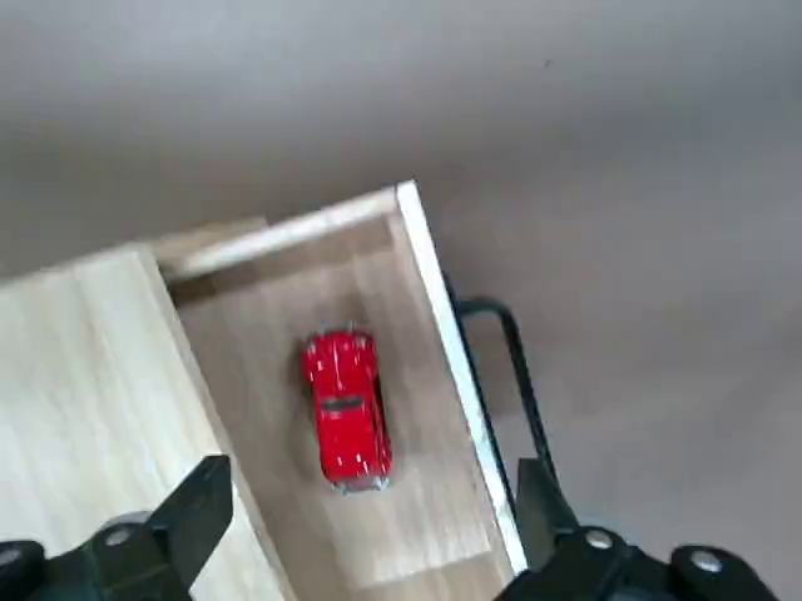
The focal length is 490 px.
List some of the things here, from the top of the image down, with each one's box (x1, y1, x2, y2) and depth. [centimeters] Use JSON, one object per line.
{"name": "wooden drawer box", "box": [0, 183, 523, 601], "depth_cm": 23.3}
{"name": "red toy car", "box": [303, 329, 391, 492], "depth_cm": 28.9}

